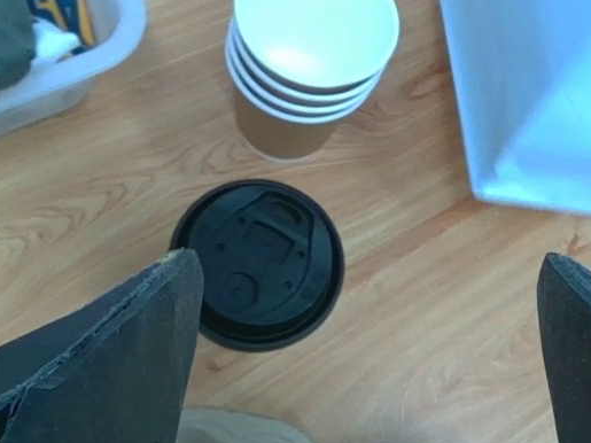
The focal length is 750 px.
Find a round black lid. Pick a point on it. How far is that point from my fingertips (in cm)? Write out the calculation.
Where the fingertips would meet: pixel (368, 275), depth: about 14.9 cm
Round black lid: pixel (256, 228), depth: about 37.5 cm
Forward = object depth - fingertip depth = 37.5 - 14.9 = 22.6 cm
Right of the fingertips: about -5.7 cm
Down from the fingertips: about 0.5 cm
Total distance = sqrt(forward^2 + right^2 + down^2) = sqrt(22.6^2 + (-5.7)^2 + 0.5^2) = 23.3 cm
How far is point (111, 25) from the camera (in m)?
0.416
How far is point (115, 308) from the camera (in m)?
0.110
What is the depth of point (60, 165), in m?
0.465
